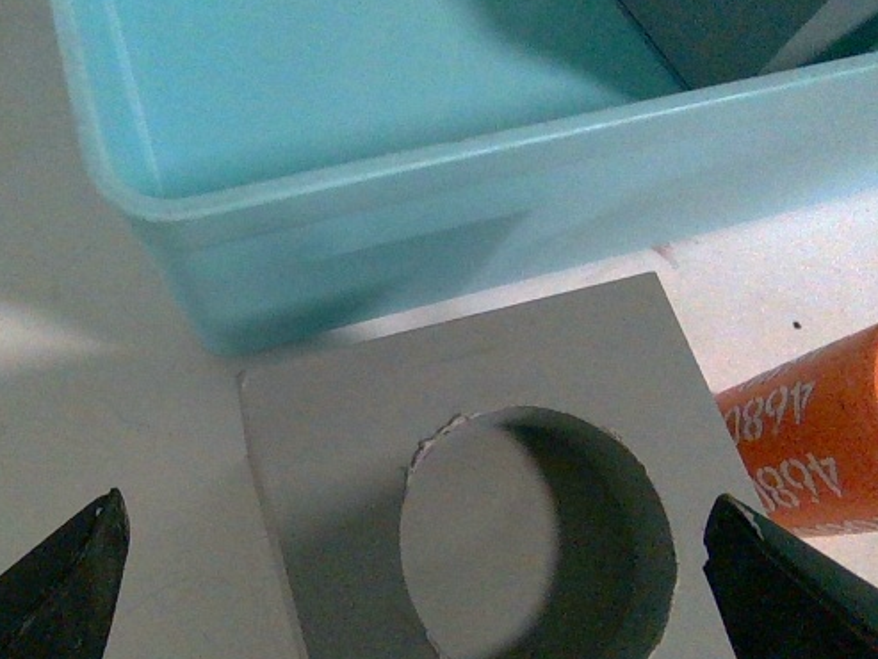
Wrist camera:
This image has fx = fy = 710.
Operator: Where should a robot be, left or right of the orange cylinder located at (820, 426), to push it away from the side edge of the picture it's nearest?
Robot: Right
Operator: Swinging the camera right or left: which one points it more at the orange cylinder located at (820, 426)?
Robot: Right
